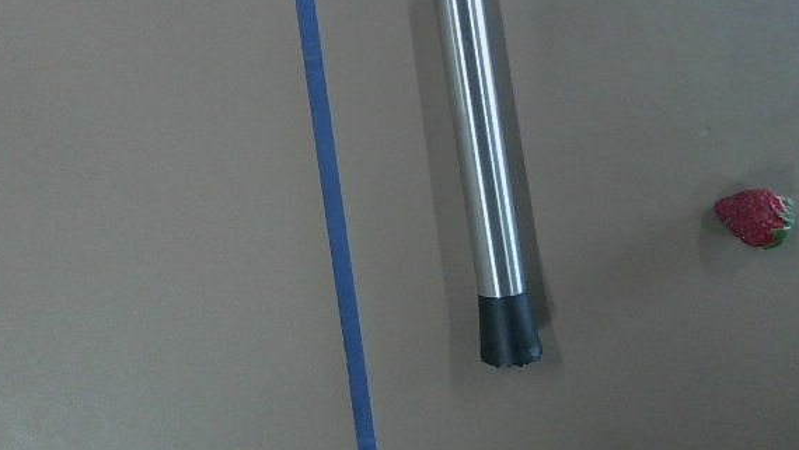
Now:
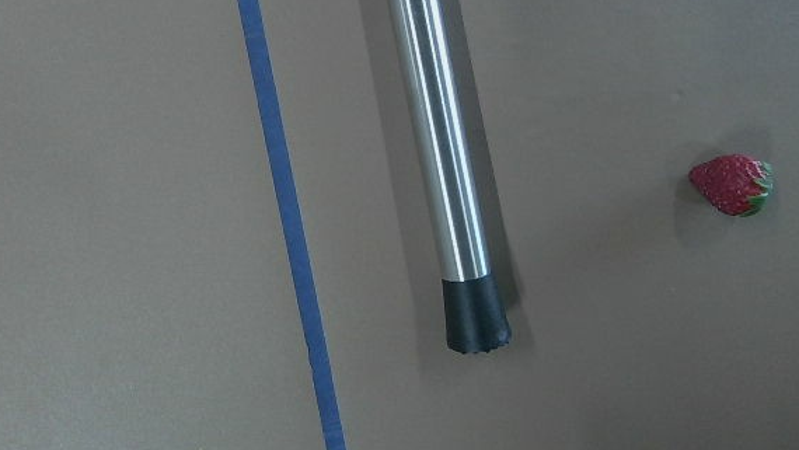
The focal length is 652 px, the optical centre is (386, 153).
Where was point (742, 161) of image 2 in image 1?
[766, 196]
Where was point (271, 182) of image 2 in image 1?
[320, 196]
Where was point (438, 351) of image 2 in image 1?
[471, 363]
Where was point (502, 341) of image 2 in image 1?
[534, 356]
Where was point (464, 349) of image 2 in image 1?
[498, 363]
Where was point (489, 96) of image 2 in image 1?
[529, 123]
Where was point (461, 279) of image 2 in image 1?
[497, 295]
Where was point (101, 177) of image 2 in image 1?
[162, 183]
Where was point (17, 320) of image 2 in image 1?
[73, 316]
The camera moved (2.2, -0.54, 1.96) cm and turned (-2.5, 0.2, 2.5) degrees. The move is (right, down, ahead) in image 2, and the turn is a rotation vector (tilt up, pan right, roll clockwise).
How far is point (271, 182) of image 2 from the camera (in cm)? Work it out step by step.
In image 1: (320, 196)
Lens distortion: small
With the camera's turn undone = (320, 196) rotated by (2.5, -0.2, -2.5) degrees = (319, 170)
Parallax in x = 319 - 271 = 48 px
Pixels from centre = 319 - 386 = -67 px
Depth = (focal length * move right - pixels from centre * move ahead) / parallax = (652 * 2.2 - (-67) * 1.96) / 48 = (1434.4 - (-131.32)) / 48 = 1565.72 / 48 = 32.6 cm
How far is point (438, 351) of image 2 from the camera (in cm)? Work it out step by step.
In image 1: (471, 363)
Lens distortion: small
With the camera's turn undone = (471, 363) rotated by (2.5, -0.2, -2.5) degrees = (476, 328)
Parallax in x = 476 - 438 = 38 px
Pixels from centre = 476 - 386 = 90 px
Depth = (focal length * move right - pixels from centre * move ahead) / parallax = (652 * 2.2 - 90 * 1.96) / 38 = (1434.4 - 176.4) / 38 = 1258 / 38 = 33.1 cm
